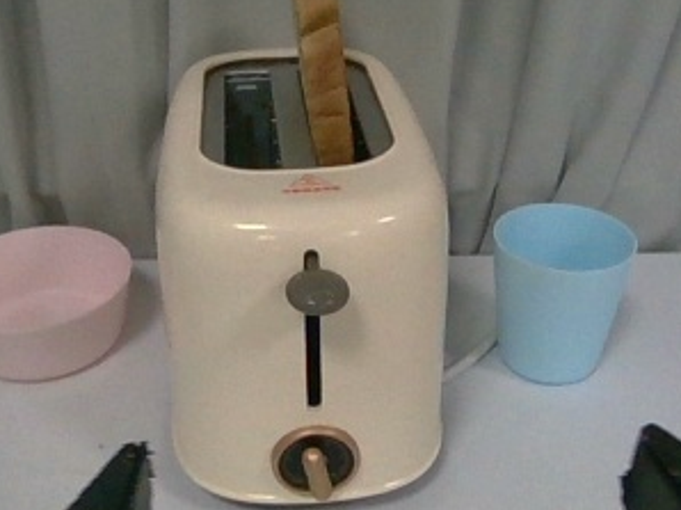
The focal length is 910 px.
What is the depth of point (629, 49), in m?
0.529
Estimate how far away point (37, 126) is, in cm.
57.3
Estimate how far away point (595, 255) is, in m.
0.521
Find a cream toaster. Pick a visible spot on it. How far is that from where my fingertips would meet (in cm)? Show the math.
Where the fingertips would meet: at (347, 453), depth ≈ 10.0 cm
Cream toaster: at (302, 271), depth ≈ 35.2 cm
Ahead = object depth - fingertip depth = 35.2 - 10.0 = 25.2 cm
Right of the fingertips ≈ 0.3 cm
Down from the fingertips ≈ -1.4 cm
Total distance = √(ahead² + right² + down²) = √(25.2² + 0.3² + (-1.4)²) = 25.2 cm
